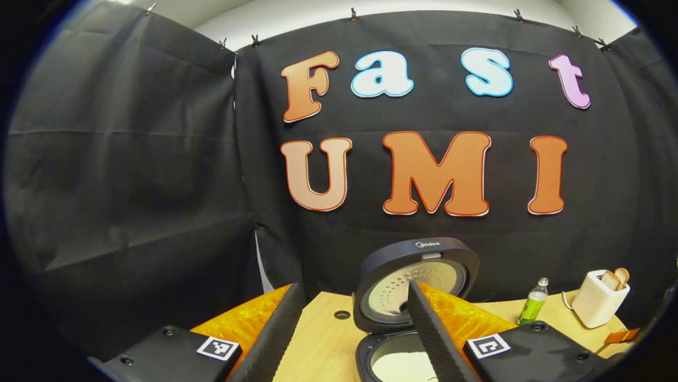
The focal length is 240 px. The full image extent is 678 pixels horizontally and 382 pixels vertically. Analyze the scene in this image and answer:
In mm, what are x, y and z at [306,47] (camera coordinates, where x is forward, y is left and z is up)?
(860, 157, 731)

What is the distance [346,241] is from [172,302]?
2.444 ft

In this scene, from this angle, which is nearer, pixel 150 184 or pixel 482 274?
pixel 150 184

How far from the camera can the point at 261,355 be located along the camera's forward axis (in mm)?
71

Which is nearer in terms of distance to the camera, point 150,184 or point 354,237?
point 150,184

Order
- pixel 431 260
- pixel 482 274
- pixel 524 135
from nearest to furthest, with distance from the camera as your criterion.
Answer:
pixel 431 260, pixel 524 135, pixel 482 274

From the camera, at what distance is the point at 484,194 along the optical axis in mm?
669

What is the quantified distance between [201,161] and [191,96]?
321mm

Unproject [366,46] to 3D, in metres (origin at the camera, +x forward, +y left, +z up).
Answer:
(0.766, -0.101, 0.657)

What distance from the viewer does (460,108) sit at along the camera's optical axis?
0.669 metres

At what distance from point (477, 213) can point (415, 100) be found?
1.600 ft

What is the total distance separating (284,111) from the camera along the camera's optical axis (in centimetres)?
92.7

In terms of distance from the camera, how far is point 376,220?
2.732ft

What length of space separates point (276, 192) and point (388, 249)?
80.2 centimetres

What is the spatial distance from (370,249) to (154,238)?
0.789 meters

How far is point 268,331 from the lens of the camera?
90 mm

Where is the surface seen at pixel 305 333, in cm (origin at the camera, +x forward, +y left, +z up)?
(60.0, 11.1, -50.4)

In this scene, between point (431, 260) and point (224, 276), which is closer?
point (431, 260)

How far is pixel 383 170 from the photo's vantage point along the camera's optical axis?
2.591 ft

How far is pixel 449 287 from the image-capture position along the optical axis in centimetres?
37.2

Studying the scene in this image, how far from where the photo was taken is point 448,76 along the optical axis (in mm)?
667

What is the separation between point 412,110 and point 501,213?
0.507 meters

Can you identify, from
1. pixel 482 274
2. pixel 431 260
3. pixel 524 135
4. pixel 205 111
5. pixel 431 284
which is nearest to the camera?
pixel 431 260
